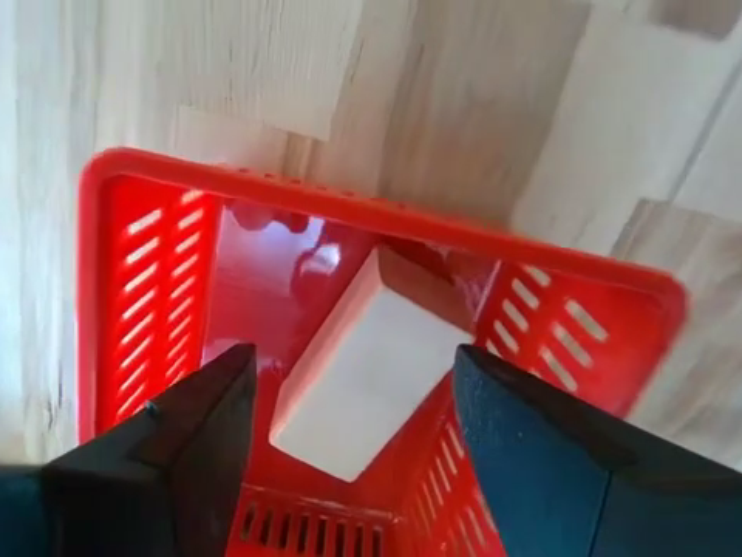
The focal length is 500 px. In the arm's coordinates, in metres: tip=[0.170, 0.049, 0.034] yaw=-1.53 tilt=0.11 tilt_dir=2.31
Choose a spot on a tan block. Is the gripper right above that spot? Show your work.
Tan block: at (370, 372)
Going straight down, the gripper lands at: (364, 325)
Error right in the image ≈ 0.002 m
Error up in the image ≈ -0.014 m
Image right, in the arm's axes = (cos(yaw), sin(yaw)) = (cos(-1.53), sin(-1.53)) = (0.041, -0.999)
Image up, in the arm's axes = (-sin(yaw), cos(yaw)) = (0.999, 0.041)
Move = error right * image right + error up * image up = 0.002 * (0.041, -0.999) + (-0.014) * (0.999, 0.041) = (-0.014, -0.003) m
Target = tip + move = (0.170, 0.049) + (-0.014, -0.003) = (0.156, 0.046) m
Length of the move = sqrt((-0.014)^2 + (-0.003)^2) = 0.014 m
Lined up (within 0.02 m)? 0.014 < 0.02, so yes
